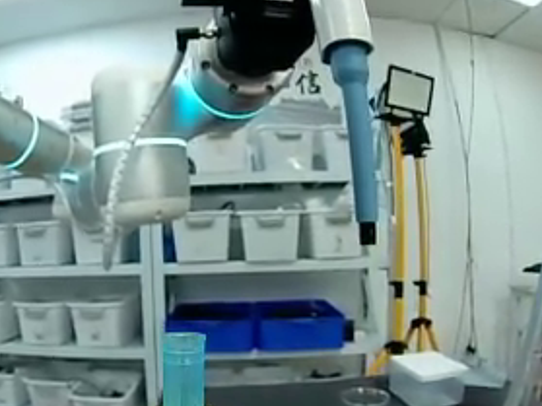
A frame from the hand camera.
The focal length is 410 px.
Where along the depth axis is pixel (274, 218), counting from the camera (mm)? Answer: 1855 millimetres from the camera.
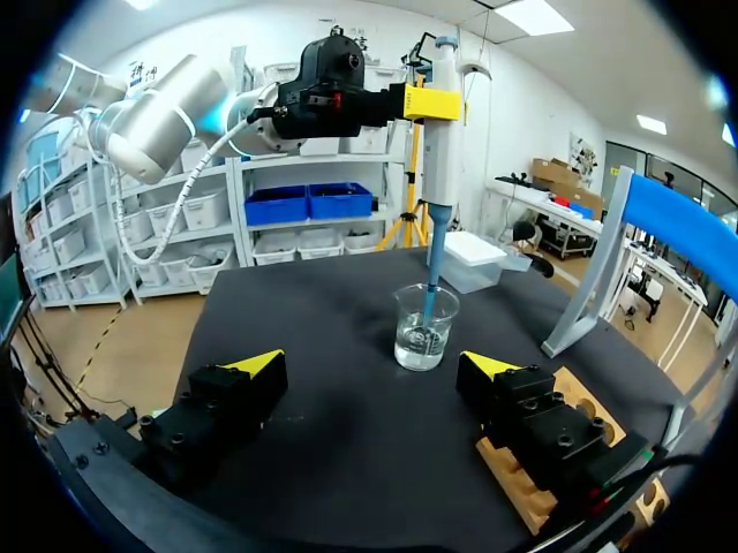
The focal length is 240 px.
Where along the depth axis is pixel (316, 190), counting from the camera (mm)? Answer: 1837 millimetres from the camera.
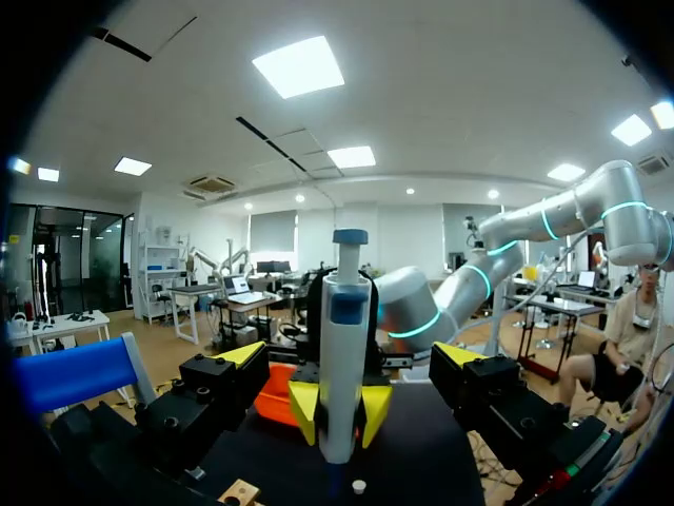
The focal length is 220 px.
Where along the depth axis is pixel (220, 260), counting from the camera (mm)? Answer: 5207 millimetres from the camera.
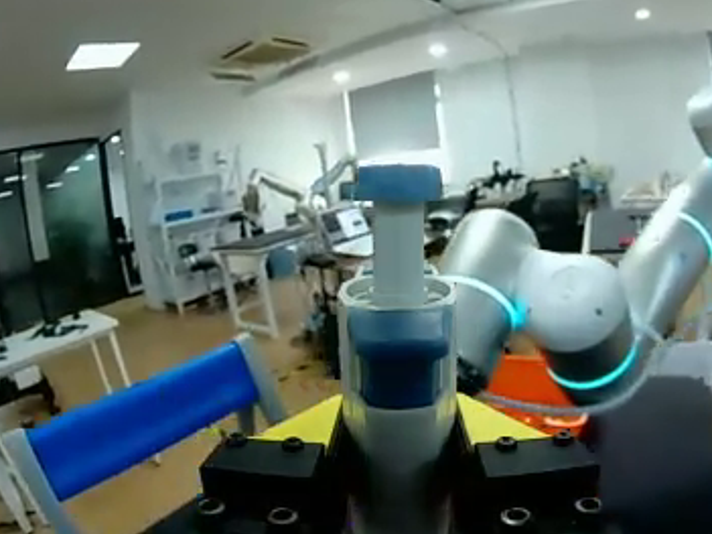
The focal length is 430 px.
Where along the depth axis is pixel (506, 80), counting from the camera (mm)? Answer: 4848 millimetres from the camera.
